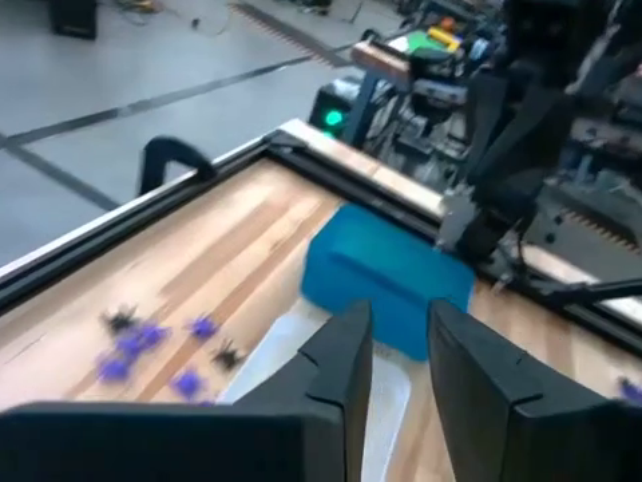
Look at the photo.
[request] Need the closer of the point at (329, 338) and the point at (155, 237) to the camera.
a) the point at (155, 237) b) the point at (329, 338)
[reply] b
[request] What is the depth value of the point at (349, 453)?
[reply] 0.05 meters
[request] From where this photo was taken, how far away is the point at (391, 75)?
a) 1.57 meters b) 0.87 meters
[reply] a
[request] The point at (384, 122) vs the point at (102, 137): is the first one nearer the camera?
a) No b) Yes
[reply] a
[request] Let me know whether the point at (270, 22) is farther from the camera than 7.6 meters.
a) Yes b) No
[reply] b
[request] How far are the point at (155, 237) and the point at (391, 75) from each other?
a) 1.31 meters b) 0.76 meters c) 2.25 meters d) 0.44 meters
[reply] a
